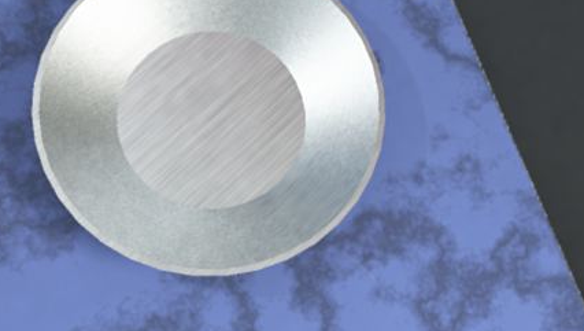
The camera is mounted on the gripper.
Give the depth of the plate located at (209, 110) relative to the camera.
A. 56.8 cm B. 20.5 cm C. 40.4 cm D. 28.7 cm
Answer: C
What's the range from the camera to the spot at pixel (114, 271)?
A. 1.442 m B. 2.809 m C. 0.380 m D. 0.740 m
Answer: C
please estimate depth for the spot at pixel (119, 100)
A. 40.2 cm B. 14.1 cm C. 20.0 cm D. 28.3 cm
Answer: A
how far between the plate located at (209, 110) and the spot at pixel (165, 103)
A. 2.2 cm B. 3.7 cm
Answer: A
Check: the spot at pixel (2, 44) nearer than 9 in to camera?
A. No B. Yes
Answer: A
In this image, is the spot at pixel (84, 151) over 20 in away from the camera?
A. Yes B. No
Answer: B
